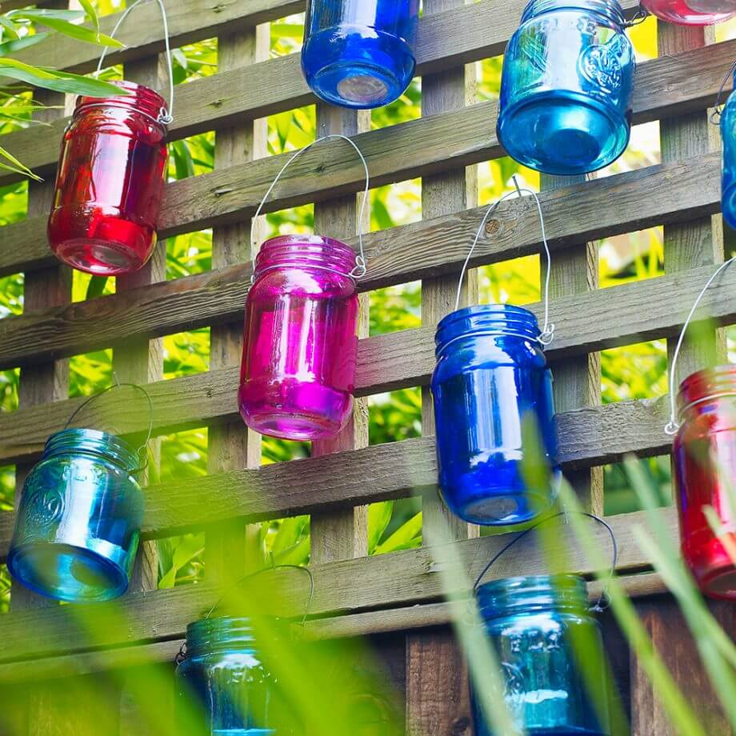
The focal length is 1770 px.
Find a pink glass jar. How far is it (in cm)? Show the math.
Location: (301, 339)
Edge pixels: (293, 438), (307, 237)
Apparent size = √((307 - 293)² + (438 - 237)²) = 201 px
True size ≈ 13.3 cm
Distance from the camera = focal length × true size / apparent size = 1770 × 13.3 / 201 = 117.1 cm
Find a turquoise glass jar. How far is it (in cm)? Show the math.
Location: (78, 518)
Edge pixels: (61, 600), (99, 432)
Apparent size = √((99 - 61)² + (600 - 432)²) = 172 px
True size ≈ 11.6 cm
Distance from the camera = focal length × true size / apparent size = 1770 × 11.6 / 172 = 119.4 cm
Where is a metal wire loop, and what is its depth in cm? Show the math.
Location: (489, 214)
Edge pixels: (513, 177), (543, 346)
Apparent size = √((543 - 513)² + (346 - 177)²) = 172 px
True size ≈ 11.1 cm
Distance from the camera = focal length × true size / apparent size = 1770 × 11.1 / 172 = 114.2 cm
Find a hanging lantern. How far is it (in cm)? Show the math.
Location: (494, 406)
Edge pixels: (494, 202), (497, 524)
Apparent size = √((497 - 494)² + (524 - 202)²) = 322 px
True size ≈ 19.7 cm
Distance from the camera = focal length × true size / apparent size = 1770 × 19.7 / 322 = 108.3 cm
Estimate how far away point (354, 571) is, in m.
1.151
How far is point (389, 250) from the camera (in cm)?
122.7
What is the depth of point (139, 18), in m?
1.426
